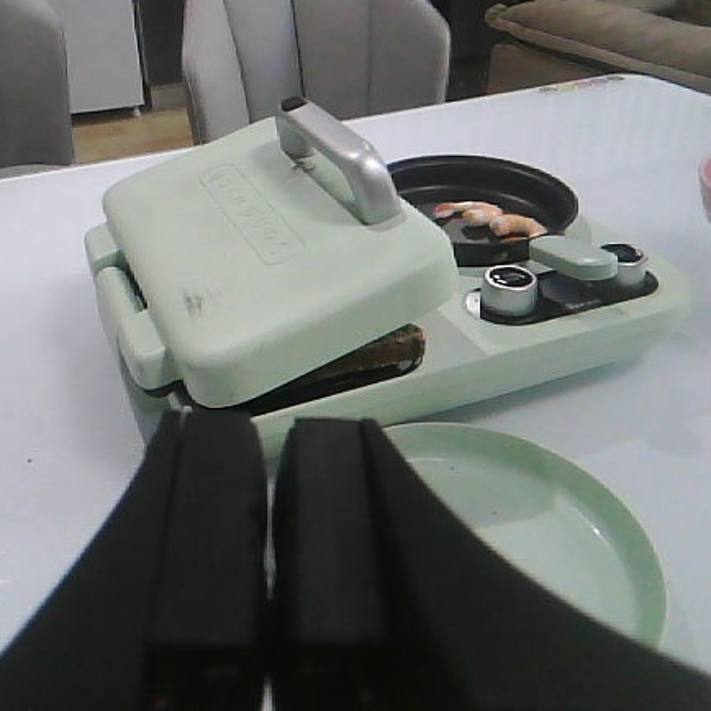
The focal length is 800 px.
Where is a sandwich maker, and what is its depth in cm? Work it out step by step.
Location: (282, 284)
Edges: (345, 124), (425, 413)
Apparent span = √((425 − 345)² + (413 − 124)²) = 300 px
True span ≈ 17.6 cm
Distance from the camera = focal length × true span / apparent span = 800 × 17.6 / 300 = 46.9 cm
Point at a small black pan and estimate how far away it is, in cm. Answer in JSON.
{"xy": [428, 182], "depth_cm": 67.4}
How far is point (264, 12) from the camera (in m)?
1.399
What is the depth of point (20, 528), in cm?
44.0
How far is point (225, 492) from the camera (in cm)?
9.3
